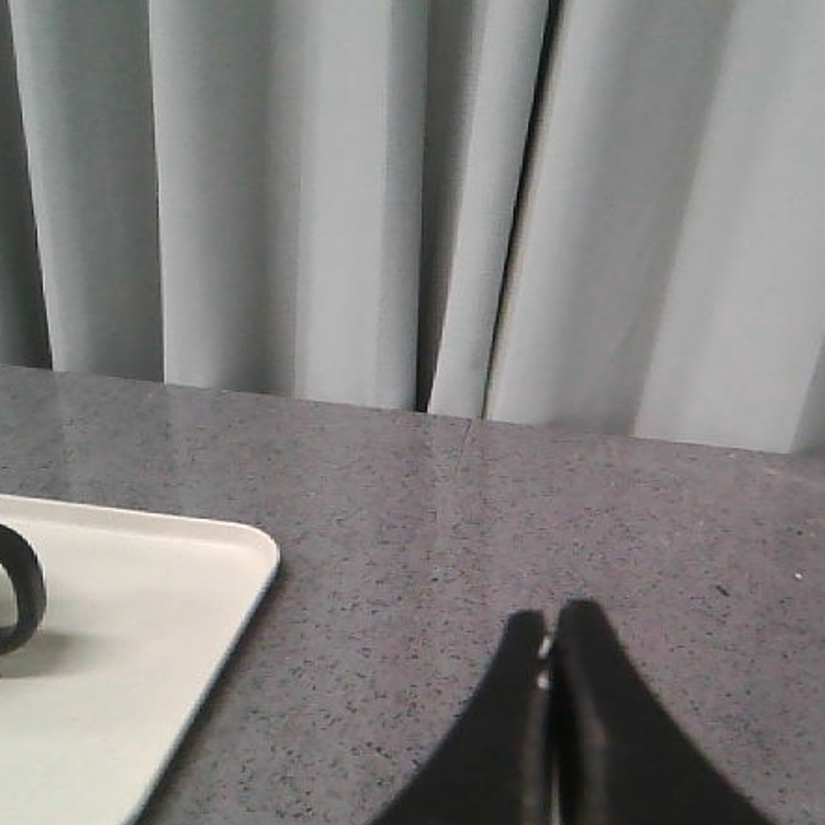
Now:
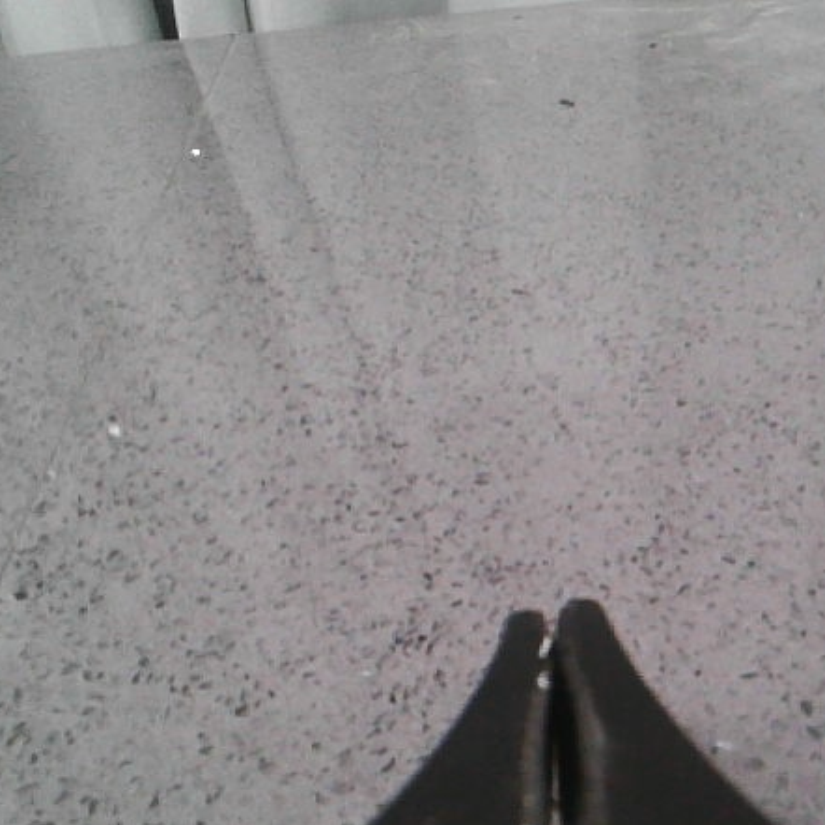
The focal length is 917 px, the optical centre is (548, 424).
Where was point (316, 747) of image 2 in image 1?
out of view
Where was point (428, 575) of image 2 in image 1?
out of view
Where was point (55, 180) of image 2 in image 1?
[332, 574]
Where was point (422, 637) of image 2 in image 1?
out of view
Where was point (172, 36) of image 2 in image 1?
[422, 409]
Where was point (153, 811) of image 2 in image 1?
out of view
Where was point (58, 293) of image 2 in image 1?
[333, 718]
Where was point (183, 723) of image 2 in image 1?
out of view
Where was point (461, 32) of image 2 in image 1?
[646, 467]
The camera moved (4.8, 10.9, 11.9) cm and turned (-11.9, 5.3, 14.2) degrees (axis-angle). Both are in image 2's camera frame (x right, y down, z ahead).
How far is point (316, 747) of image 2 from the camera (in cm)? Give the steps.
In image 1: out of view, so can't triangulate
Depth by eye ≈ 15.5 cm
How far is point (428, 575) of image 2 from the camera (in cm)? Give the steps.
In image 1: out of view, so can't triangulate
Depth by eye ≈ 18.5 cm
